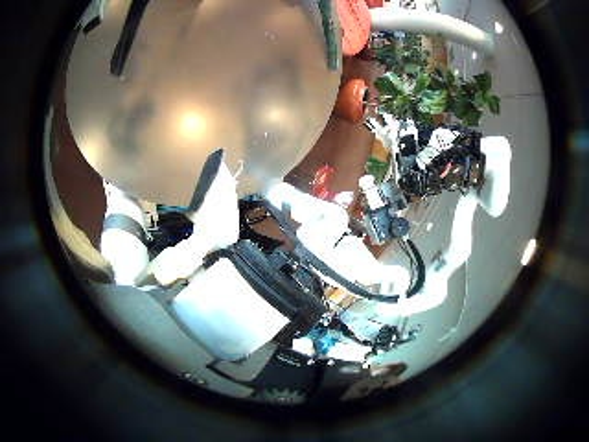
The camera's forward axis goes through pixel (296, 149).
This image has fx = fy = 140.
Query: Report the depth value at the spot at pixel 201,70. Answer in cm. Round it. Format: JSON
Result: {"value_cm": 20}
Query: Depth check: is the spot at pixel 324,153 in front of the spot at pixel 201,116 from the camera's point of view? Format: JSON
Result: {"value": false}
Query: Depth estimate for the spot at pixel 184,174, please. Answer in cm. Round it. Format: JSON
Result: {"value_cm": 23}
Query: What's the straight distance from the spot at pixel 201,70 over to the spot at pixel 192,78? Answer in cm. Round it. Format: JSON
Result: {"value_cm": 2}
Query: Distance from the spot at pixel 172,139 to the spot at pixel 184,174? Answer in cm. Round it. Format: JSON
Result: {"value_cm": 7}
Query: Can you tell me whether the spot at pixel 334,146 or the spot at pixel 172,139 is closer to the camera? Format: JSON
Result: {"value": "spot at pixel 172,139"}
